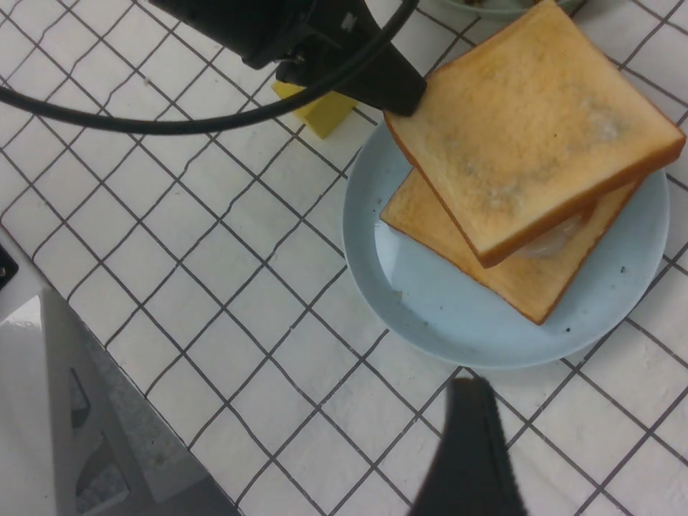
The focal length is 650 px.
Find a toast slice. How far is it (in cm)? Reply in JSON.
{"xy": [532, 131], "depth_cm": 35.1}
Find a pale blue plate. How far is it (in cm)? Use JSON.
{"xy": [443, 312], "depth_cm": 39.2}
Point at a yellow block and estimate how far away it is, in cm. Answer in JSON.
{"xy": [322, 113], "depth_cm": 43.0}
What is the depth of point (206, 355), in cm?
43.4
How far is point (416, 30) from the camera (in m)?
0.451
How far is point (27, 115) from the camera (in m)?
0.535
